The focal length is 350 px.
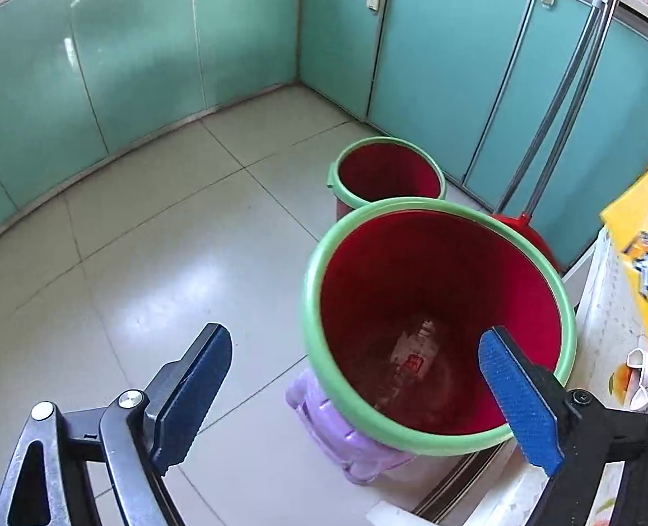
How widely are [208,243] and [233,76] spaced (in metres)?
0.696

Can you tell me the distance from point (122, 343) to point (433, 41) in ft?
3.659

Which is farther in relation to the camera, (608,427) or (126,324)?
(126,324)

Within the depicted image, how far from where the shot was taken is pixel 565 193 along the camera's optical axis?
70.9 centimetres

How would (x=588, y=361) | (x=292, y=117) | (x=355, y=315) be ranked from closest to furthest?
1. (x=588, y=361)
2. (x=355, y=315)
3. (x=292, y=117)

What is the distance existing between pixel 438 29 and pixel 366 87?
36.3cm

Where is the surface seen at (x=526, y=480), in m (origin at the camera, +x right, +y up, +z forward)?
(0.160, -0.188, 0.207)

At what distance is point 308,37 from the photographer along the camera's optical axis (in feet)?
3.688

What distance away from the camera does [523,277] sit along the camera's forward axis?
317 mm

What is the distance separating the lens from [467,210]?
33.5cm

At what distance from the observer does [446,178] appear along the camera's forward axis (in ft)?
3.383

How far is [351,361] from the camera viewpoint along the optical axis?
1.460ft

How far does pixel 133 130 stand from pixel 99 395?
862mm

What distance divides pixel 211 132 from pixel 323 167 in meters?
0.449

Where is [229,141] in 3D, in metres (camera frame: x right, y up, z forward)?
(-0.338, 0.418, 1.118)

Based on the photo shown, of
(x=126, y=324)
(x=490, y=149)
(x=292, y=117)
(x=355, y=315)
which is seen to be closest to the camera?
(x=355, y=315)

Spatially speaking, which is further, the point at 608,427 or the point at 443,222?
the point at 443,222

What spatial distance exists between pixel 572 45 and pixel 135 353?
1204 mm

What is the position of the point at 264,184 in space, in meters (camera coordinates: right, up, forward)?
(-0.181, 0.234, 1.008)

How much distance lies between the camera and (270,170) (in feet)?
3.426

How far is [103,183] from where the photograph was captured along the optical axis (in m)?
0.977

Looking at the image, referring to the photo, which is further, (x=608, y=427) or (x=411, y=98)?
(x=411, y=98)

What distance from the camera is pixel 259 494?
21.77 inches
